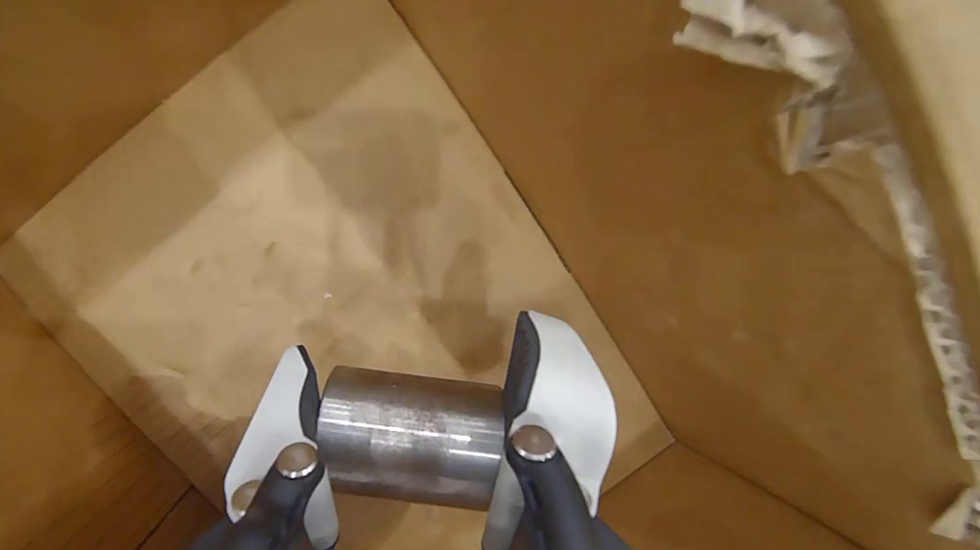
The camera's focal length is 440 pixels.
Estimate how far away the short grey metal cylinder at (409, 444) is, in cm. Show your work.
True size ≈ 3.1 cm
Endpoints: (402, 499), (418, 376)
Size in pixels = sqrt((418 - 402)^2 + (499 - 376)^2) = 124 px
Depth = focal length * true size / size in pixels = 440 * 3.1 / 124 = 11.0 cm
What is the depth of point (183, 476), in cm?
22.0
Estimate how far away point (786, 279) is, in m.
0.098
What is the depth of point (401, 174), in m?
0.205
